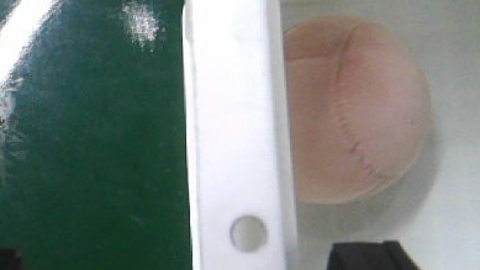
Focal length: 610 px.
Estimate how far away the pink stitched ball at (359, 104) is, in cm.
28.3
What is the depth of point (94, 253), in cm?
33.8
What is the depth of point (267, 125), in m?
0.11
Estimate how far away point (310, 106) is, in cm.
27.4
